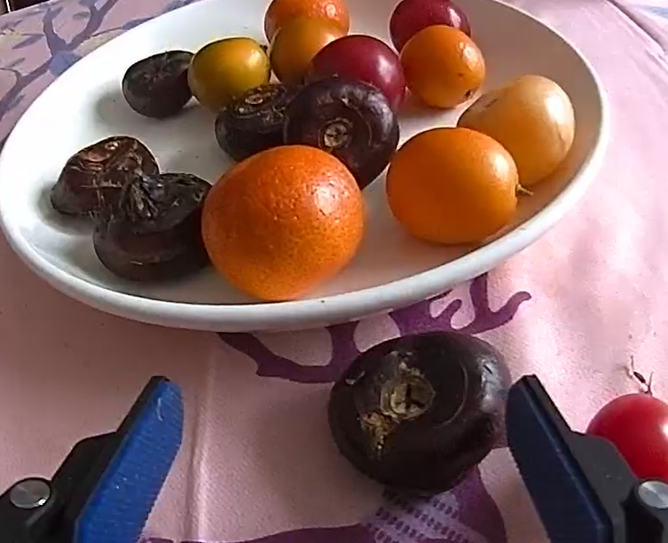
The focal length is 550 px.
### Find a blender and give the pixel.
This image doesn't seem to have a blender in it.

### the depth at the surface at column 456, row 11? Reply in plain English.
The z-distance from the camera to the surface at column 456, row 11 is 23.9 cm.

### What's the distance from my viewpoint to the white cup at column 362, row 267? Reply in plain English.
No white cup in view, so I can't say.

### Locate a white plate with one point.
column 67, row 232

